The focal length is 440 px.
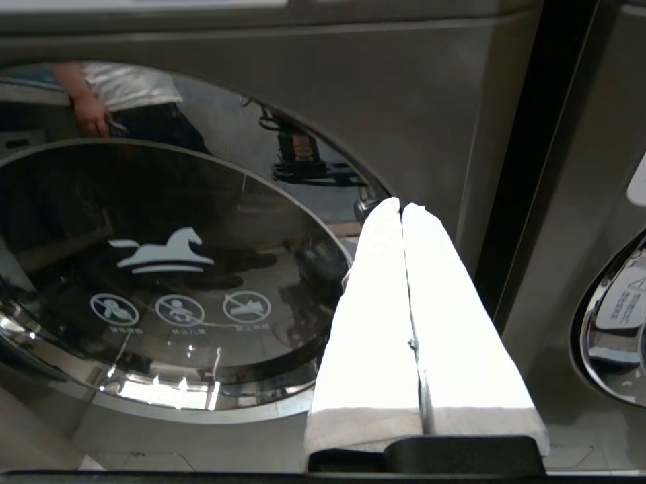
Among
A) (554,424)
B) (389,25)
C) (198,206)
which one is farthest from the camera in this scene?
(554,424)

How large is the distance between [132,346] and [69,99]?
1.084ft

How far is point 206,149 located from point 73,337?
0.342 m

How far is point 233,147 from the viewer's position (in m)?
0.355

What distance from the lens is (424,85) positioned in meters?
0.308

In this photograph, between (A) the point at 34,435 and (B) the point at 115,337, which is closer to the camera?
(B) the point at 115,337

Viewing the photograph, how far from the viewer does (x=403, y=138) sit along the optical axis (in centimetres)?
34.0

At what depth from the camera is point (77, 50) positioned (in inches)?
11.66

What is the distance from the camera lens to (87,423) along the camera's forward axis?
0.726 metres

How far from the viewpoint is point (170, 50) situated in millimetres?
292

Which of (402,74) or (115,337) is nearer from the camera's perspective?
(402,74)

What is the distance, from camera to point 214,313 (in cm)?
51.3

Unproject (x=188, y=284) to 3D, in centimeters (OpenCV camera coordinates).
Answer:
(-14.2, 4.5, 48.2)

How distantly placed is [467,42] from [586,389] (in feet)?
1.759

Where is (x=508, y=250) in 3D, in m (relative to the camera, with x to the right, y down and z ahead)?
(0.206, 0.009, 0.469)

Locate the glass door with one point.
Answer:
(145, 269)

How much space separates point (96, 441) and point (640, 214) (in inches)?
34.41

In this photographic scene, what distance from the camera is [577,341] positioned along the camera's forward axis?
50.7 centimetres
